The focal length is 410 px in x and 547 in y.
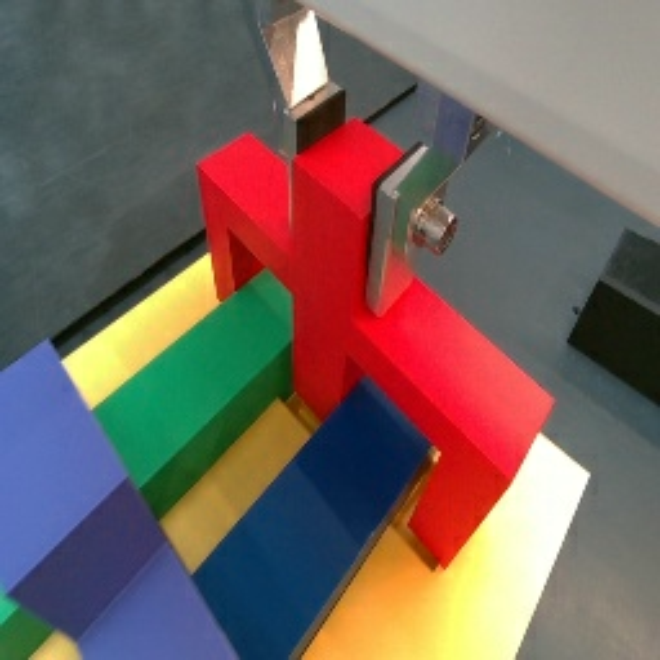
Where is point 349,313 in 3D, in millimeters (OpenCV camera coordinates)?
(9, -5, 142)

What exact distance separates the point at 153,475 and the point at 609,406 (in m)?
0.289

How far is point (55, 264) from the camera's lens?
0.960ft

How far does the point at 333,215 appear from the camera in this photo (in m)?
0.126

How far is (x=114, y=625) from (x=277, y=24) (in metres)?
0.138

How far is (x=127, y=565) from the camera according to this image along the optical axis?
0.118 m

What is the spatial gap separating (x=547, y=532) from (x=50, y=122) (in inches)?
14.55

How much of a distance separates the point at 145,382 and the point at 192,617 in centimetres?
8.8

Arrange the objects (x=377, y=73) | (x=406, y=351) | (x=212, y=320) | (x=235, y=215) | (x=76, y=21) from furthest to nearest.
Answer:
1. (x=377, y=73)
2. (x=76, y=21)
3. (x=212, y=320)
4. (x=235, y=215)
5. (x=406, y=351)

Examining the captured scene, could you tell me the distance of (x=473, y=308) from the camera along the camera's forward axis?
32.3 cm

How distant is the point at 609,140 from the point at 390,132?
445 millimetres

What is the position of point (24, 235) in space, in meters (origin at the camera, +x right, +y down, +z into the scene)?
(-0.211, -0.052, 0.283)

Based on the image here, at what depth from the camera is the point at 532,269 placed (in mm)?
348

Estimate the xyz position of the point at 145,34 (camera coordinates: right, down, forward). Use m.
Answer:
(-0.148, -0.187, 0.334)

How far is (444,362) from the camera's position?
135 millimetres

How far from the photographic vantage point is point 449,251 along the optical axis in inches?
14.16

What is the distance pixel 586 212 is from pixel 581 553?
0.894 feet

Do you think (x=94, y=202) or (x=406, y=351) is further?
(x=94, y=202)

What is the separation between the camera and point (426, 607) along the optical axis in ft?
0.525

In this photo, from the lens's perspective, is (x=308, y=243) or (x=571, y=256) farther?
(x=571, y=256)

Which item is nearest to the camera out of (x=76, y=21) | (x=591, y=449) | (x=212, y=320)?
(x=212, y=320)

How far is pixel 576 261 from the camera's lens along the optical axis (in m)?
0.353

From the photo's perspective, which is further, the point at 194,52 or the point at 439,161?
the point at 194,52
